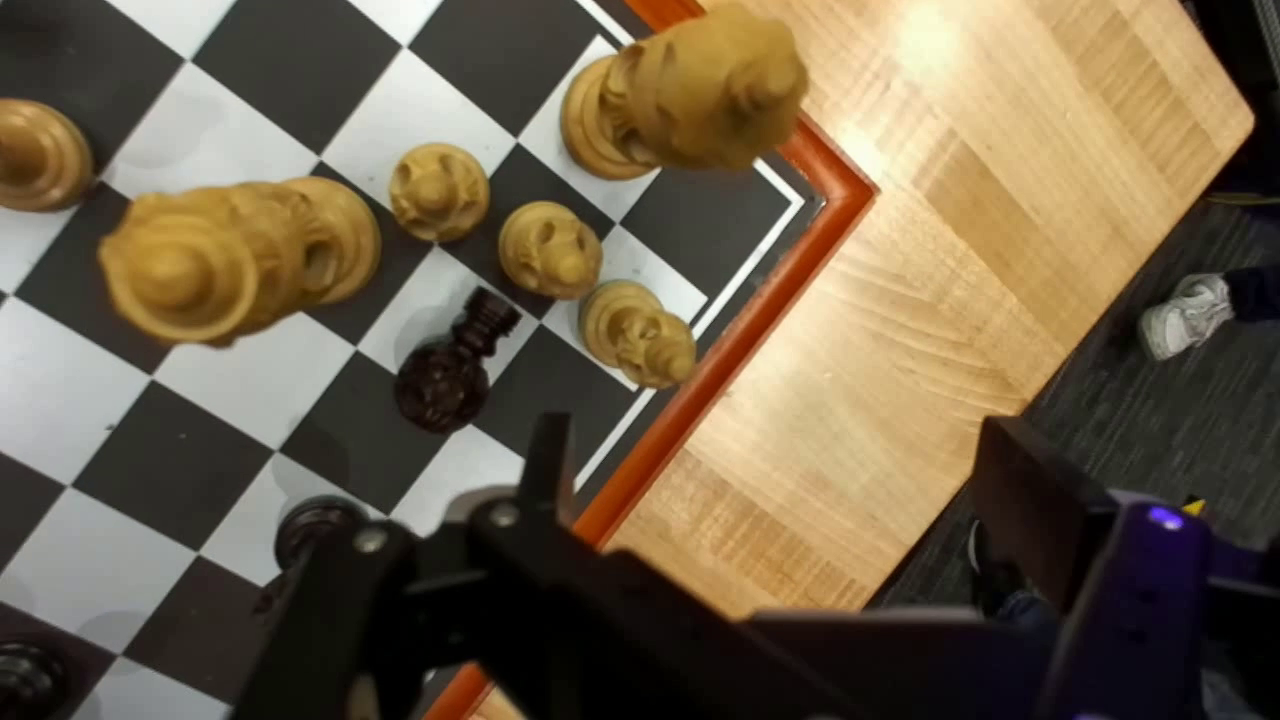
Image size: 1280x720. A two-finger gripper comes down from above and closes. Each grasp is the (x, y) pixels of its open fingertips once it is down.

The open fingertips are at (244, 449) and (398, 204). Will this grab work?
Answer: No

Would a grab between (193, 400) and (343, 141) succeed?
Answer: Yes

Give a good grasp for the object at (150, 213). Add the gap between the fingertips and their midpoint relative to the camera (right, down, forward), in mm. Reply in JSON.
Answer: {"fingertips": [[177, 127], [286, 379]], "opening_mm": 50, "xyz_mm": [-78, -19, 140]}

